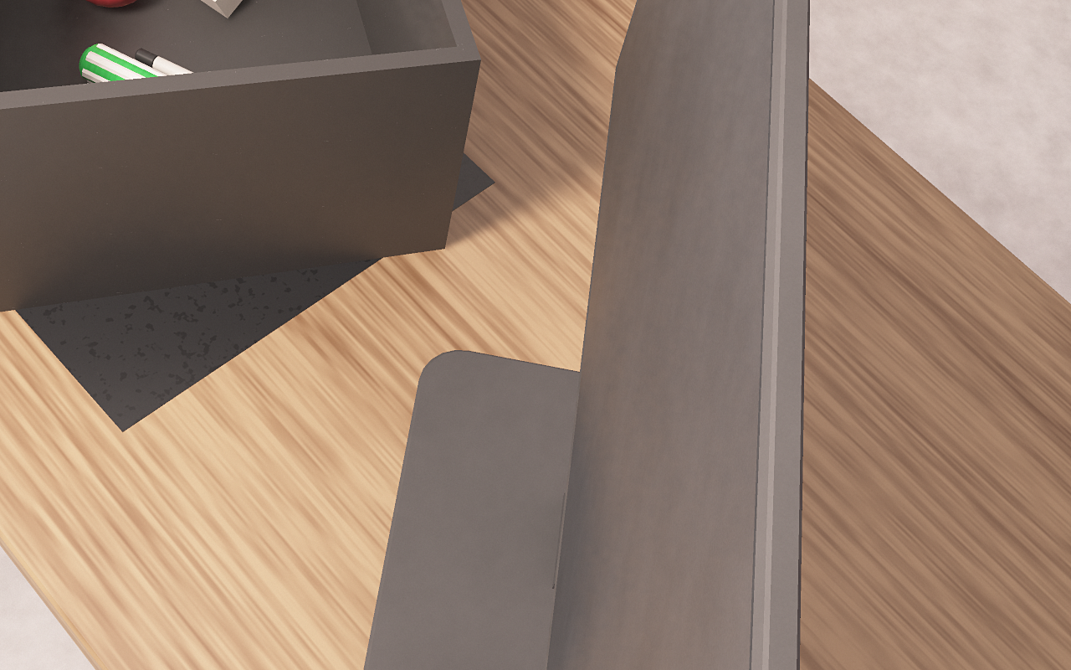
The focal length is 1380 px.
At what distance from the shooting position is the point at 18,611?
1454 mm

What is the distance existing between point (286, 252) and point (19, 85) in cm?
21.2

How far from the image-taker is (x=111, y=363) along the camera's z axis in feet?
2.540

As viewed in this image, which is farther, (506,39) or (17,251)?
(506,39)

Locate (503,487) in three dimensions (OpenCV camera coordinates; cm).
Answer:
(-1.8, 8.4, 76.4)

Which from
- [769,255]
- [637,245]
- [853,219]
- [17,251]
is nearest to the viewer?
[769,255]

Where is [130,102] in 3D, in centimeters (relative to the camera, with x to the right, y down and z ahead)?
(-19.4, -11.2, 66.5)

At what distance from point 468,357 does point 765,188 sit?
1.481ft

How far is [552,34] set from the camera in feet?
3.157

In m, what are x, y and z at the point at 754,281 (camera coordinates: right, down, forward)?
(0.057, -0.014, 0.359)

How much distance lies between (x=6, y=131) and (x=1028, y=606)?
605mm

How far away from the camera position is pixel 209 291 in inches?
31.86

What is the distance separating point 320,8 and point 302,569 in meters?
0.400

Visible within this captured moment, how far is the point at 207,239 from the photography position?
77.6cm

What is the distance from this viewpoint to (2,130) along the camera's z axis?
65.6 centimetres

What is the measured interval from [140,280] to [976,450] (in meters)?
0.507

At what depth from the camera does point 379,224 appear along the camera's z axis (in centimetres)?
81.0

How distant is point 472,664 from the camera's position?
0.709 m

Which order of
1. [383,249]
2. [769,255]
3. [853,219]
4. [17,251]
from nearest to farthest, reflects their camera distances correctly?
[769,255] → [17,251] → [383,249] → [853,219]

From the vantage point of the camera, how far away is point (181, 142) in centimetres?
70.0

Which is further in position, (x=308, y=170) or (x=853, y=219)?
(x=853, y=219)

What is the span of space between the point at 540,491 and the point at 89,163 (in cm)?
29.3
